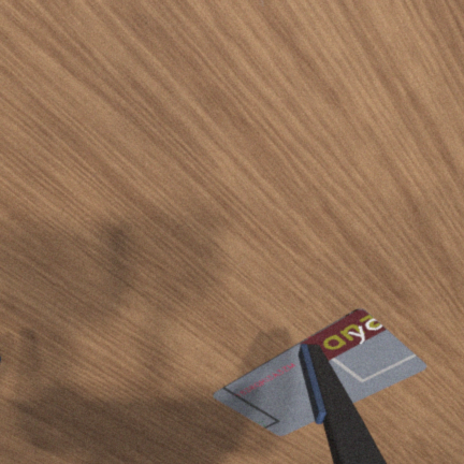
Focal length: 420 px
The distance separating the card from the fingertips is 9.7 cm.
Measured along the approach axis, the fingertips are short of the surface at (28, 104) by 3.5 cm.
Seen from the wrist camera, the surface at (28, 104) is offset from the fingertips by 3.4 cm left.
The distance separating the surface at (53, 97) from the fingertips is 8.5 cm.
Aligning the TCP with the surface at (98, 325) requires a shift to the left.
